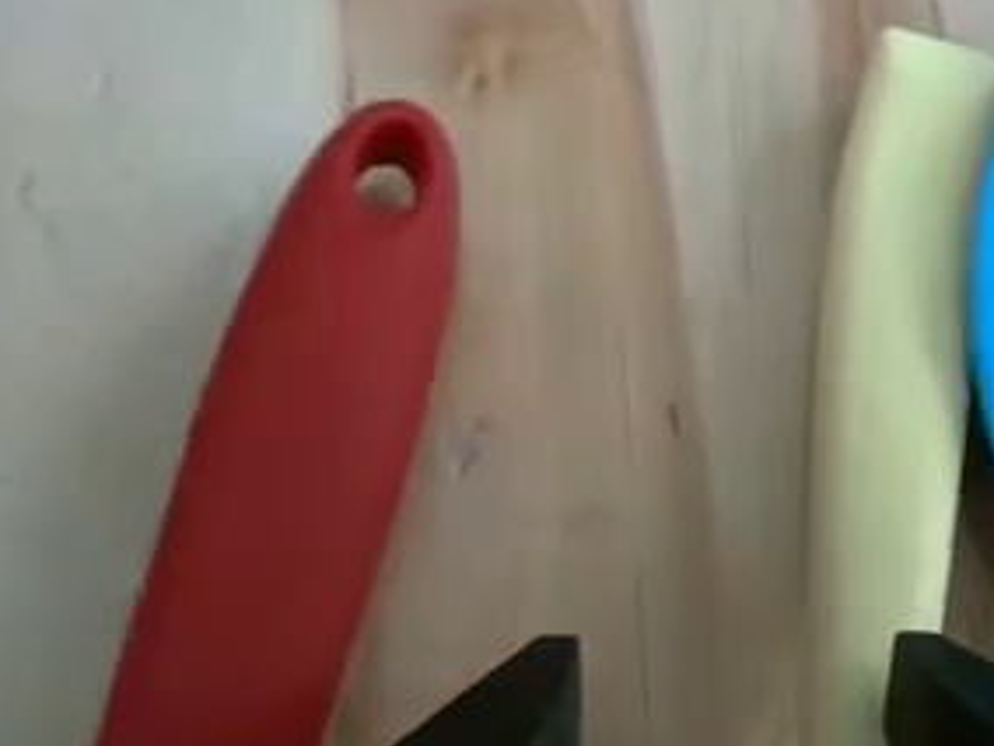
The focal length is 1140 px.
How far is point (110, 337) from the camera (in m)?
0.134
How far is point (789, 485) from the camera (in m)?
0.138
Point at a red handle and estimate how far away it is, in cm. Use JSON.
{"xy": [320, 383], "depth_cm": 12.1}
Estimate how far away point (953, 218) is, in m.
0.140
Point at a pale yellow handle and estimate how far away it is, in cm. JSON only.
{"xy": [894, 295], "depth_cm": 13.3}
